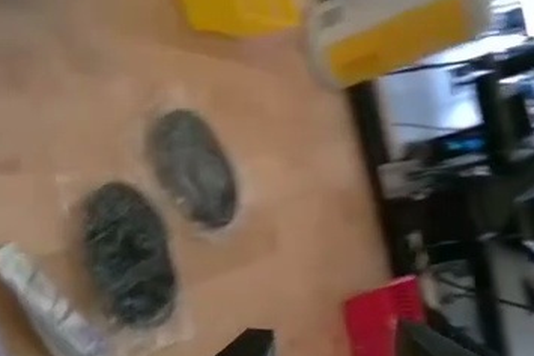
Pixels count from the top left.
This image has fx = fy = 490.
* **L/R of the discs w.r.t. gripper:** Left
